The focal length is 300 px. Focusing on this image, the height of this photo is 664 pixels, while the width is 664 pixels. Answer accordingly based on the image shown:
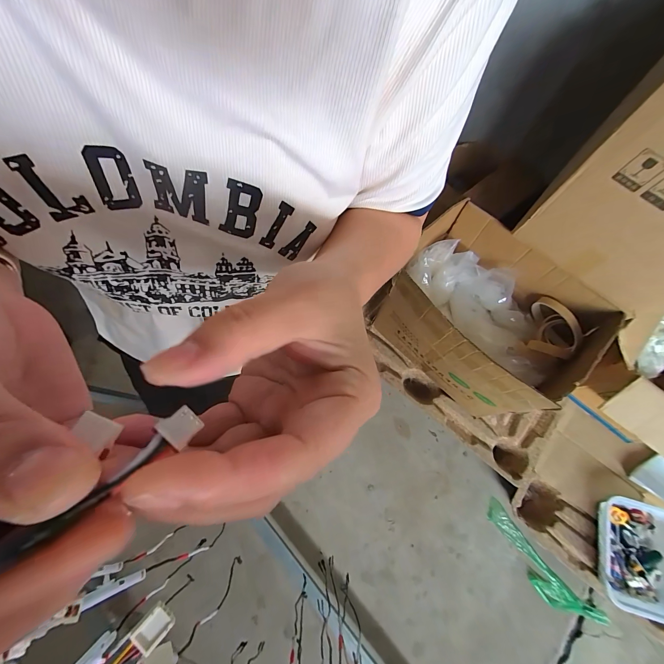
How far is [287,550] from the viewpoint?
105.0cm

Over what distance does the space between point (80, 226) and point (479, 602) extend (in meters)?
1.493

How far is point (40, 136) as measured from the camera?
14.9 centimetres

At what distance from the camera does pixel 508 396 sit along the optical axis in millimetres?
833

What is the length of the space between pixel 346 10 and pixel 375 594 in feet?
4.680

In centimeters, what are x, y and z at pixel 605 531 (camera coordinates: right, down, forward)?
(94.8, 69.3, 103.7)

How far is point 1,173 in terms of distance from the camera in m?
0.154

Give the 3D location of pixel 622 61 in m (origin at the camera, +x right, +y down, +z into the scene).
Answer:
(0.787, -0.733, 0.810)

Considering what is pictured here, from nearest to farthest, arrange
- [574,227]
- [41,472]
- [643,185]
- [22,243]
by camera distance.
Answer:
[41,472], [22,243], [643,185], [574,227]

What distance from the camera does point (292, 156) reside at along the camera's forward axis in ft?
0.607

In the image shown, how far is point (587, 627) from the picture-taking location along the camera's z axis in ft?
3.429

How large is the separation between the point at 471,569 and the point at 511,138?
161.3 cm

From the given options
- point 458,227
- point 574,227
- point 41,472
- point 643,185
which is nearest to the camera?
point 41,472

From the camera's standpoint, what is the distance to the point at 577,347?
3.096 ft

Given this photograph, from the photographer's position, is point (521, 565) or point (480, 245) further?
point (521, 565)

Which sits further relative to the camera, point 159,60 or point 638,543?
point 638,543

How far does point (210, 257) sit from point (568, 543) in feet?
4.917

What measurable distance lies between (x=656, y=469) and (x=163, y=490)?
150.7 cm

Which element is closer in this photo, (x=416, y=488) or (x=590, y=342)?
(x=590, y=342)

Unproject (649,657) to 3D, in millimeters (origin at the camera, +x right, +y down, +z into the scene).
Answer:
(1097, 1123, 1033)

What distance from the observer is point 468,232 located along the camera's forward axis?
1.016 m

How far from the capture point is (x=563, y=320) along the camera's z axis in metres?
0.930

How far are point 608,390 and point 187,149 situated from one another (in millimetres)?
1356
